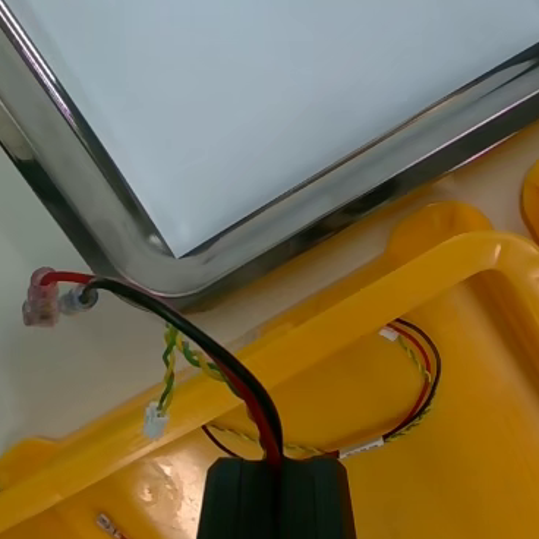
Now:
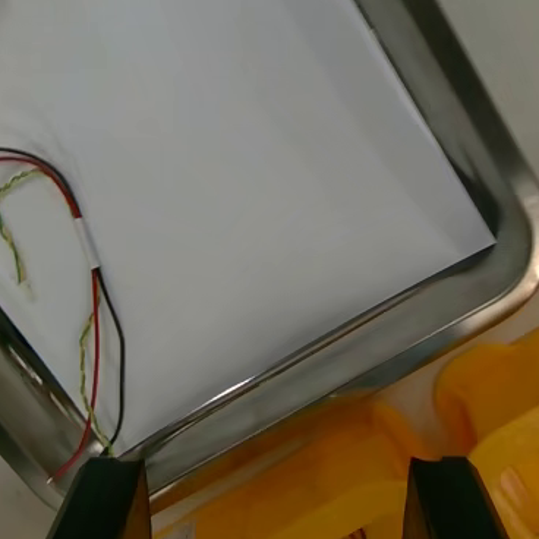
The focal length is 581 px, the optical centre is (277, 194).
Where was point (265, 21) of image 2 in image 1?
out of view
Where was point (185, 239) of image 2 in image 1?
[262, 10]
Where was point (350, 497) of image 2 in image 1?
[444, 249]
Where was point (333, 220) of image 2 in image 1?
out of view
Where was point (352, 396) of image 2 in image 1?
[440, 168]
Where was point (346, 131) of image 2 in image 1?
out of view
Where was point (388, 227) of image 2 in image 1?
out of view
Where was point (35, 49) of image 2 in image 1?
out of view
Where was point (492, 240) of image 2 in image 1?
out of view
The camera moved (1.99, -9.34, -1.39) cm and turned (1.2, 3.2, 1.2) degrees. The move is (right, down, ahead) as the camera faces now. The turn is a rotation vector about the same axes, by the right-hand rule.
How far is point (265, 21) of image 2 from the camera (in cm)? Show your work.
Match in image 1: out of view, so can't triangulate
Depth ≈ 23.9 cm
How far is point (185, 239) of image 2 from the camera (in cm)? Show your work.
Match in image 1: (262, 10)
Lens distortion: small
Without the rotation = (262, 10) rotated by (-1.2, -3.2, -1.2) degrees = (226, 23)
Parallax in y = 23 − 239 = -216 px
Pixels from centre = 23 − 194 = -171 px
Depth = (focal length × move down − pixels from centre × move ahead) / parallax = (581 × (-9.34) − (-171) × (-1.39)) / (-216) = (-5426.54 − 237.69) / (-216) = -5664.23 / (-216) = 26.2 cm
